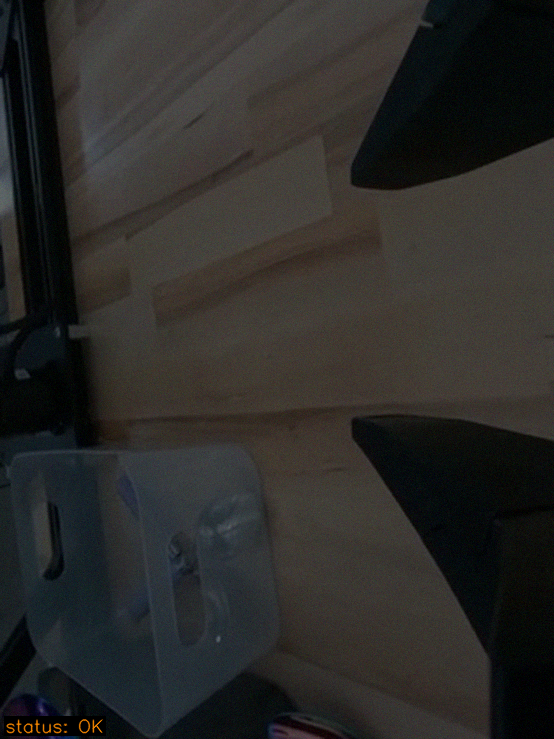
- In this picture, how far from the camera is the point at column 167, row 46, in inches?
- The depth is 14.7 inches.
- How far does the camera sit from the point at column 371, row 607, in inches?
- Close to 11.2 inches.
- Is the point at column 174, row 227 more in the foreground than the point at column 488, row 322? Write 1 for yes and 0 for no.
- 0
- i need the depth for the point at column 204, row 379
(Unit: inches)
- Roughly 14.7 inches.
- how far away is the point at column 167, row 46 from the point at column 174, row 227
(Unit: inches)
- Somewhere around 4.8 inches.
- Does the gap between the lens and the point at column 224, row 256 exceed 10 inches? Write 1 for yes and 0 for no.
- 1
